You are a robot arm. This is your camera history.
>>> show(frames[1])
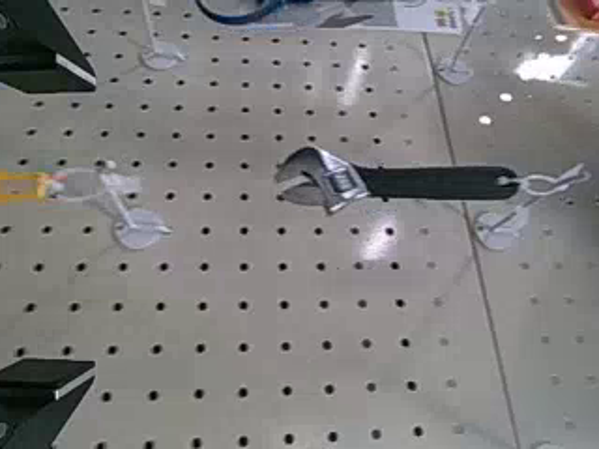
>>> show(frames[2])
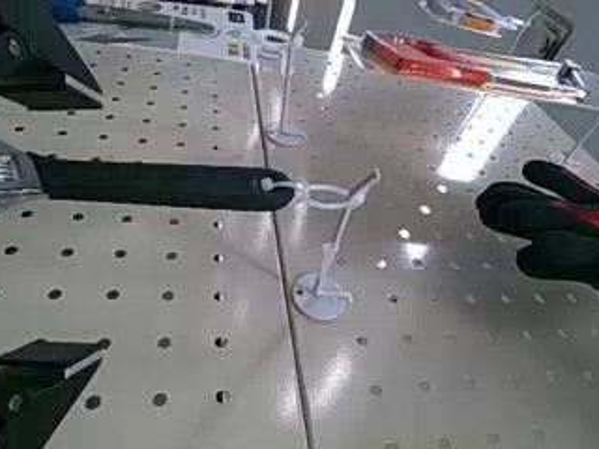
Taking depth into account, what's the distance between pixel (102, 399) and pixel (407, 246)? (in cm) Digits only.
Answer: 21.7
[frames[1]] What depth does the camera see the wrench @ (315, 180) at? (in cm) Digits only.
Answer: 23.1
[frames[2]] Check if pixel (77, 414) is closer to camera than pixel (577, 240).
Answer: Yes
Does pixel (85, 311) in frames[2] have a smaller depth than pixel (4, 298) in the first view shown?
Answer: Yes
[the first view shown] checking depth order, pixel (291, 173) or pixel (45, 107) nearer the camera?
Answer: pixel (291, 173)
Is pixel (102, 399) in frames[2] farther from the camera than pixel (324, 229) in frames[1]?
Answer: No
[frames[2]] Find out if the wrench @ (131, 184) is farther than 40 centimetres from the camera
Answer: No
